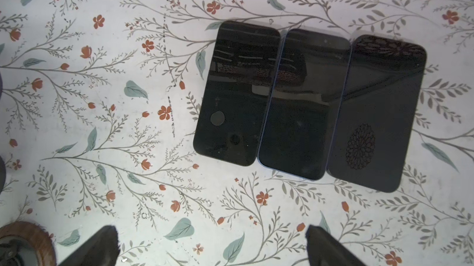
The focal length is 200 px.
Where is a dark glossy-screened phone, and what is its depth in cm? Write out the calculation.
Pixel: (316, 54)
Edges: (289, 173), (320, 33)
Apparent size = √((320 - 289)² + (173 - 33)²) = 143 px
Actual size ≈ 14.8 cm
Distance from the camera = focal length · actual size / apparent size = 200 · 14.8 / 143 = 20.7 cm
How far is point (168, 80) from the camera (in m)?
0.241
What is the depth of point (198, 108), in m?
0.235
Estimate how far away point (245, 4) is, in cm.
24.1
